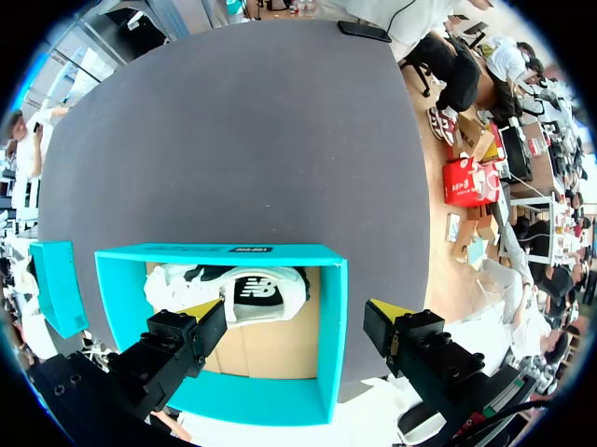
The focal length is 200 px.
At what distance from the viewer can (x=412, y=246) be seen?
1.130ft

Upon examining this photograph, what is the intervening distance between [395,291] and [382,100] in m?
0.41

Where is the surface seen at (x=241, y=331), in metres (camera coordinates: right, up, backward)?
(-0.106, -0.198, -0.328)

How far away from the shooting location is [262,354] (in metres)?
0.33

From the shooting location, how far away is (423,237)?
0.34 m

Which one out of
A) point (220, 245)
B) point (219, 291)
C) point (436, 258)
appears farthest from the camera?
point (436, 258)

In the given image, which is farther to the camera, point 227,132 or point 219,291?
point 227,132

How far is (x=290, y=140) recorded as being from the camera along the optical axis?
0.33 m

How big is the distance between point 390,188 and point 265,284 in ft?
0.92

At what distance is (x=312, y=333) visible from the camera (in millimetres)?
335

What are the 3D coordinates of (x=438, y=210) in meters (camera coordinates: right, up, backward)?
(0.996, 0.120, -1.120)

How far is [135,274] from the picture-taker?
285 millimetres

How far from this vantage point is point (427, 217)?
0.34 m

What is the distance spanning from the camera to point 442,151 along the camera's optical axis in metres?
1.12

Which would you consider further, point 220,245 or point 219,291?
point 220,245

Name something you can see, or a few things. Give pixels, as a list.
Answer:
- white shoe (234, 293)

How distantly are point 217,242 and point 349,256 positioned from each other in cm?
23.4

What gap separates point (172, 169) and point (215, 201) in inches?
4.92
